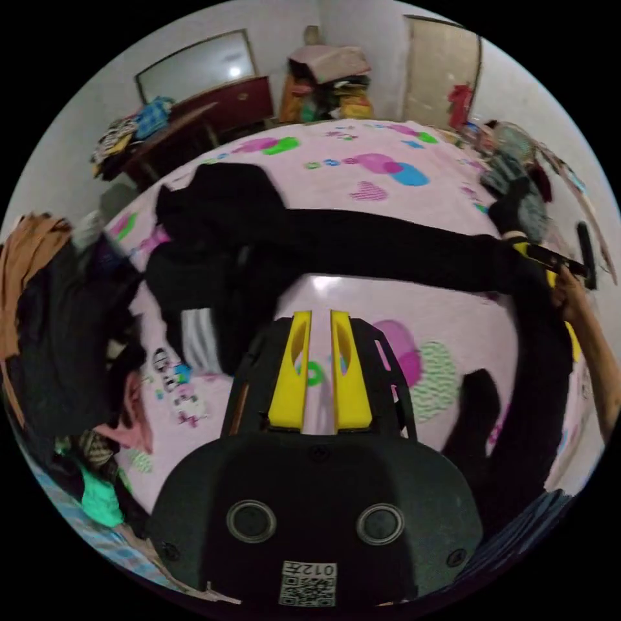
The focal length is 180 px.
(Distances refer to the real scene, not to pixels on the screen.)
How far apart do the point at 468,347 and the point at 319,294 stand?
0.27m

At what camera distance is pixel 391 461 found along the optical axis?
4.2 centimetres

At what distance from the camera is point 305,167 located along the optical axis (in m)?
0.36

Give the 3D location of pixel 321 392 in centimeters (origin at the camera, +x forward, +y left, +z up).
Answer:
(23.3, -1.2, -10.3)

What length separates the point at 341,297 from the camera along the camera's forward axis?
26.6 centimetres

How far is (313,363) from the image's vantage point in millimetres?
242

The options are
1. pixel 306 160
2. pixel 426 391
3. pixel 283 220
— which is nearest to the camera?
pixel 426 391

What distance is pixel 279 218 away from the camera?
0.983 feet

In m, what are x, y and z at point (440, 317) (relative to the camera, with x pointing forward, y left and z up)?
(0.251, -0.205, -0.002)

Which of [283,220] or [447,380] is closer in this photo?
[447,380]

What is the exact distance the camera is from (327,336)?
251 millimetres

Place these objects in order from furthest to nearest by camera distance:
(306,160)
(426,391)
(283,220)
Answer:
(306,160)
(283,220)
(426,391)

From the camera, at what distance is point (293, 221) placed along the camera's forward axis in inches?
11.93

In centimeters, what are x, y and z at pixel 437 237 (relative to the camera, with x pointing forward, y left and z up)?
(29.1, -24.8, 15.6)

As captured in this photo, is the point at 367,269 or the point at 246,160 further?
the point at 246,160

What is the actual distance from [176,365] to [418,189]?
63.0 cm

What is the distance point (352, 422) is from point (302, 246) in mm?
275

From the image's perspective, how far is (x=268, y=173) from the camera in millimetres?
358

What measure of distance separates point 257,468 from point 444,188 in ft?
1.99

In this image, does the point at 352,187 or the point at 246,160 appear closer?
the point at 352,187

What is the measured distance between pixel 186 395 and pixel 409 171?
2.301 ft

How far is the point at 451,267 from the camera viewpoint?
27.3 cm

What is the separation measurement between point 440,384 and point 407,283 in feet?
0.55
